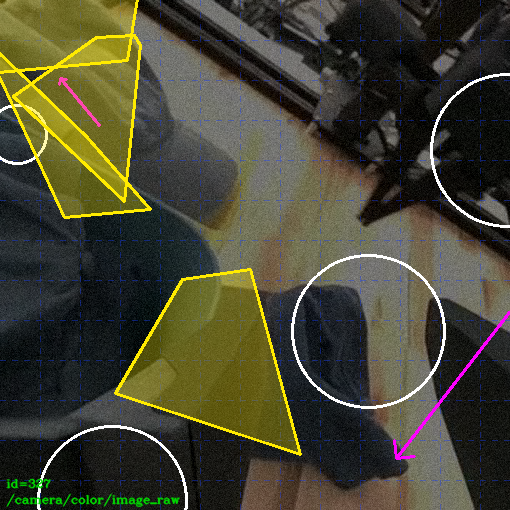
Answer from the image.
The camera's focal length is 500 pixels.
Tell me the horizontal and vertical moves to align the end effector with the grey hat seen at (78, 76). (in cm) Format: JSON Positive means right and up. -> {"right_cm": -18.7, "up_cm": 4.0}
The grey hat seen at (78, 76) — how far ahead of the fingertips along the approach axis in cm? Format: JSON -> {"answer_cm": 29.7}
